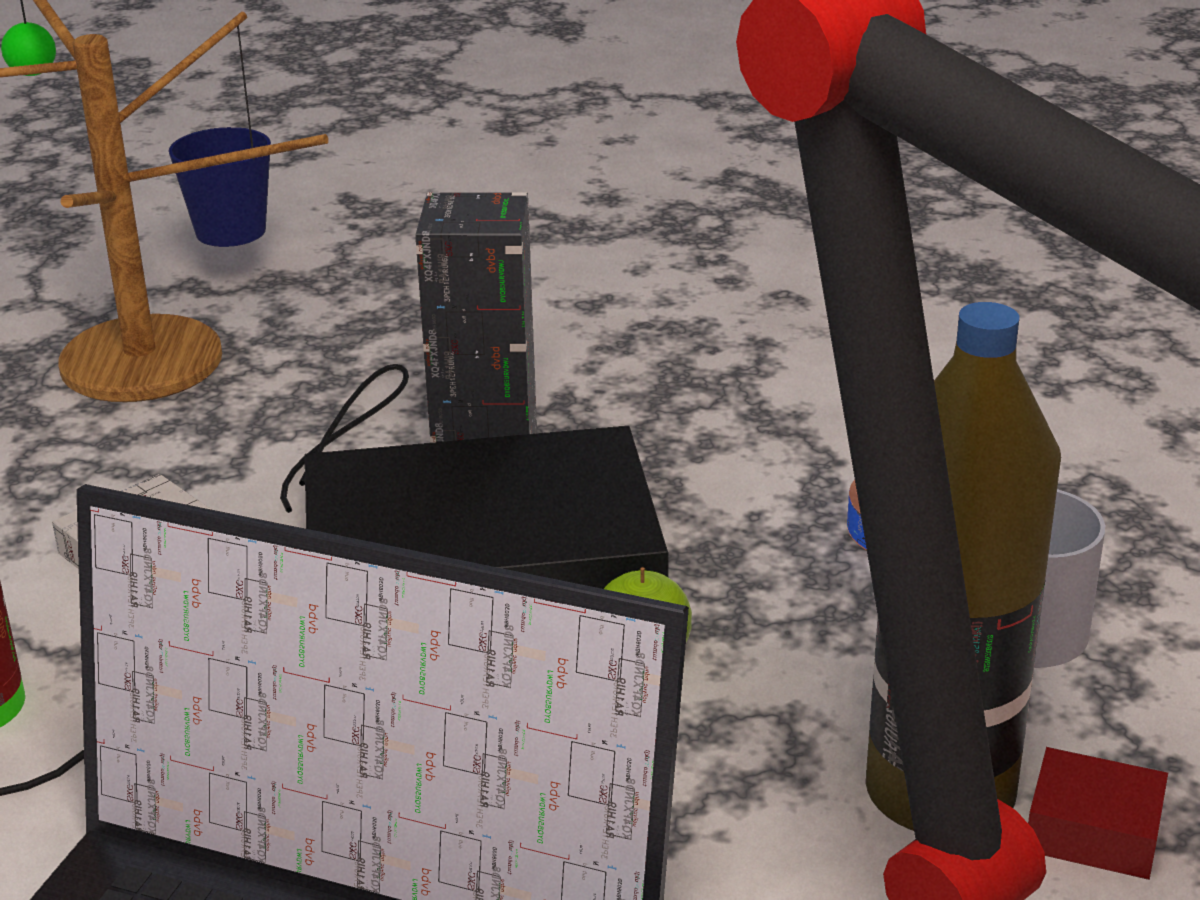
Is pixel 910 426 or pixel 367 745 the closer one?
pixel 910 426

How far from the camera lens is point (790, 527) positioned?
4.453 feet

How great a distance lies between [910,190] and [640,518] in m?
0.685

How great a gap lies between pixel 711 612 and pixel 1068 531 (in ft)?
0.783

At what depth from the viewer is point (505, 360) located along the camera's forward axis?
1.367m

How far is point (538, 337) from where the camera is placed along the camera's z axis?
63.18 inches

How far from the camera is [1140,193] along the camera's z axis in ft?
2.360

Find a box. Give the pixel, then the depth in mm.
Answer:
(499, 502), 1313 mm

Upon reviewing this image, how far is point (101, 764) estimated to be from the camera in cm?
106.8

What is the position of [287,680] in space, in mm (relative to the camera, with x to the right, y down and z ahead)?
(-165, 121, 1007)

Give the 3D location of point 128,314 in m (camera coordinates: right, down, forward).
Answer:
(-0.379, -0.109, 1.538)

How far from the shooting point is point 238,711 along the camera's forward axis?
1.024 meters

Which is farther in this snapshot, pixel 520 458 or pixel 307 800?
pixel 520 458

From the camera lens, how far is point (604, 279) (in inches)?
66.73

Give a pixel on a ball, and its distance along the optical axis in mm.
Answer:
(28, 46), 1534 mm

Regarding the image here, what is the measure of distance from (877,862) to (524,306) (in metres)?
0.479

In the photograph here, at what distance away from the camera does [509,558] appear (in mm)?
1256

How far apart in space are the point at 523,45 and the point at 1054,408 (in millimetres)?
949

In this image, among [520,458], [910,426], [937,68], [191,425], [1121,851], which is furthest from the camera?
[191,425]
